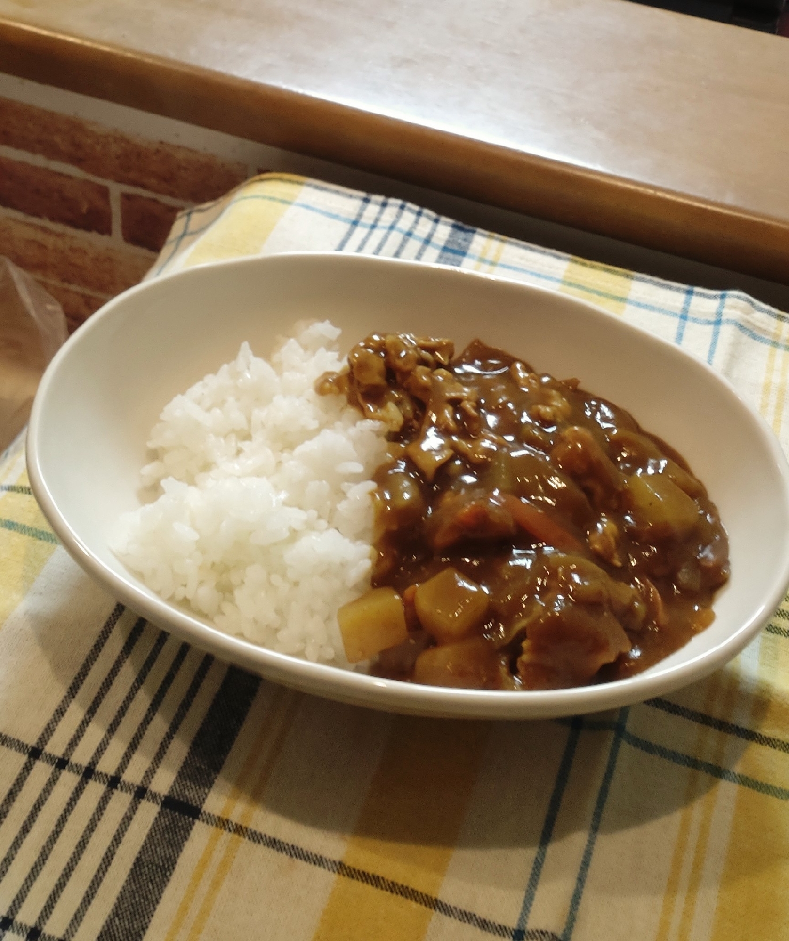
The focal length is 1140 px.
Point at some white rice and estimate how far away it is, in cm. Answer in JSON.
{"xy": [262, 499], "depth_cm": 35.3}
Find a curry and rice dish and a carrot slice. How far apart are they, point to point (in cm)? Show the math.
Curry and rice dish: pixel (423, 515), depth ~ 35.1 cm
Carrot slice: pixel (540, 524), depth ~ 34.1 cm
Gap in the image plane ~ 3.5 cm
Depth gap = 35.1 - 34.1 = 1.0 cm
Distance = sqrt(gap in the image plane**2 + depth gap**2) = sqrt(3.5**2 + 1.0**2) = 3.6 cm
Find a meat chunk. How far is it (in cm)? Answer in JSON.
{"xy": [569, 644], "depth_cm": 31.1}
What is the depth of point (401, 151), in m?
0.505
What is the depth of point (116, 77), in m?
0.525
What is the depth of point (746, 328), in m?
0.459
